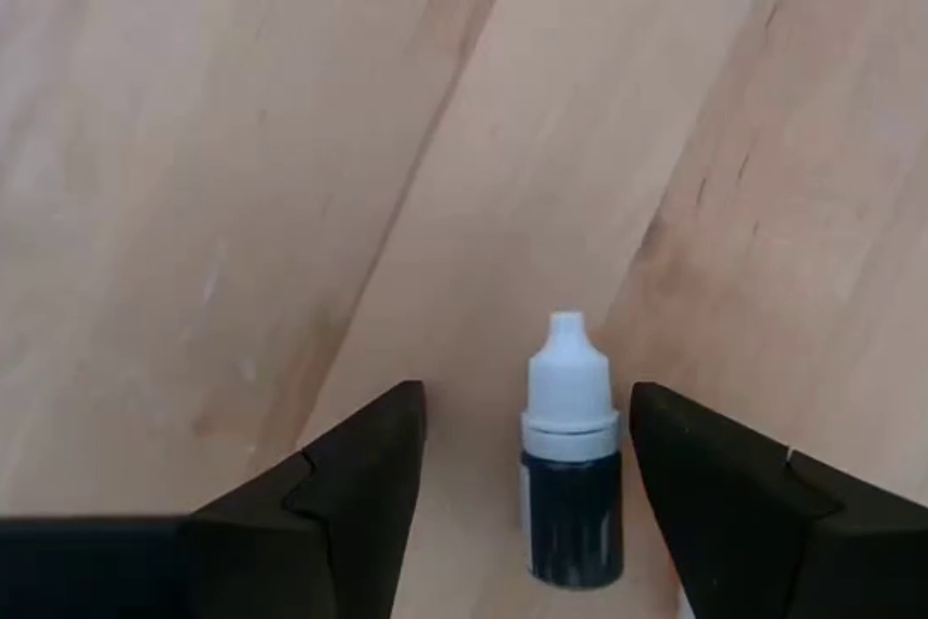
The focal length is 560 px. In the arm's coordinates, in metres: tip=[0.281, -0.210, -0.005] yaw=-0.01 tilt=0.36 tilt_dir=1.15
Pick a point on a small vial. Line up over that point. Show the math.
Small vial: at (569, 418)
Where the gripper would land: (532, 411)
Error right in the image ~ 0.004 m
Error up in the image ~ 0.001 m
Image right, in the arm's axes = (cos(yaw), sin(yaw)) = (cos(-0.01), sin(-0.01)) = (1.000, -0.010)
Image up, in the arm's axes = (-sin(yaw), cos(yaw)) = (0.010, 1.000)
Move = error right * image right + error up * image up = 0.004 * (1.000, -0.010) + 0.001 * (0.010, 1.000) = (0.004, 0.001) m
New position = tip + move = (0.281, -0.210) + (0.004, 0.001) = (0.285, -0.209) m
Distance to move = sqrt(0.004**2 + 0.001**2) = 0.004 m
Lined up already (within 0.02 m)? 0.004 < 0.02, so yes
